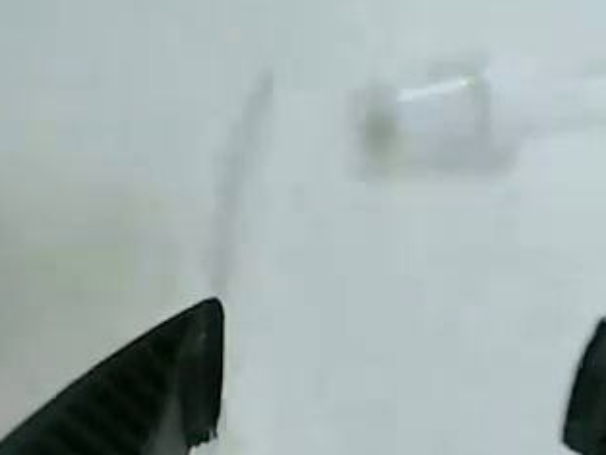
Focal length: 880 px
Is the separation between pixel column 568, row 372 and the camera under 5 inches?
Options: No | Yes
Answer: No
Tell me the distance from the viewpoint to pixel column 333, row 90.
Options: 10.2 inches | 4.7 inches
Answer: 10.2 inches
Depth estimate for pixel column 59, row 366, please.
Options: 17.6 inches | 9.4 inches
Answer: 9.4 inches
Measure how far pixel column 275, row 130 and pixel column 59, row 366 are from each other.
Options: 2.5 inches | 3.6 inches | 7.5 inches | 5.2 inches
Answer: 3.6 inches
